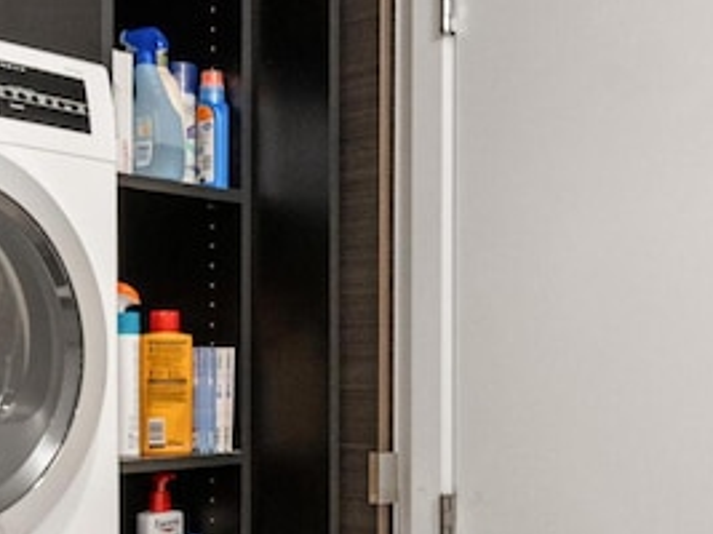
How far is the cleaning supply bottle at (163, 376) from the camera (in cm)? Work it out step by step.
Edges: (167, 310), (167, 458)
Actual size ≈ 22.1 cm
Apparent size = 458 − 310 = 148 px
Focal length ≈ 1290 px
Depth = focal length × actual size ÷ apparent size = 1290 × 22.1 ÷ 148 = 192.6 cm
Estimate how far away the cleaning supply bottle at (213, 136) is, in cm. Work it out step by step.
Edges: (213, 69), (213, 189)
Actual size ≈ 18.7 cm
Apparent size = 189 − 69 = 120 px
Depth = focal length × actual size ÷ apparent size = 1290 × 18.7 ÷ 120 = 201.0 cm
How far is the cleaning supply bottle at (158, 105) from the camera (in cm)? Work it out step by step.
Edges: (149, 27), (161, 181)
Actual size ≈ 23.1 cm
Apparent size = √((161 − 149)² + (181 − 27)²) = 154 px
Depth = focal length × actual size ÷ apparent size = 1290 × 23.1 ÷ 154 = 193.5 cm
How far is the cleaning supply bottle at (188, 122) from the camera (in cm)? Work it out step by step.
Edges: (183, 61), (183, 181)
Actual size ≈ 18.3 cm
Apparent size = 181 − 61 = 120 px
Depth = focal length × actual size ÷ apparent size = 1290 × 18.3 ÷ 120 = 196.7 cm
